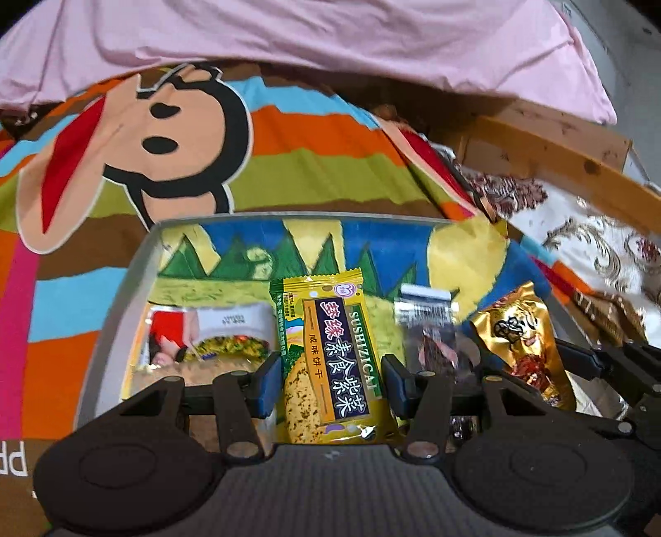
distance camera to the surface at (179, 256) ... 25.4 cm
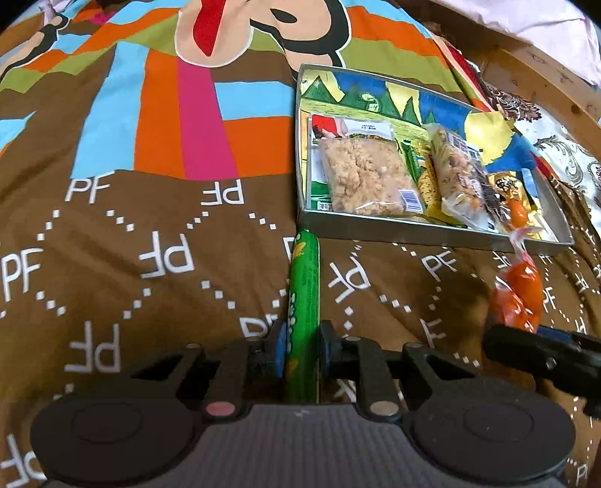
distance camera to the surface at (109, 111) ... 16.5 cm
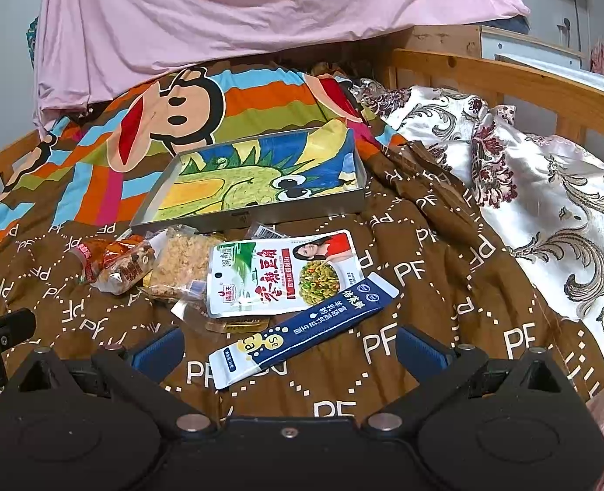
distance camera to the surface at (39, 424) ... 4.1 cm
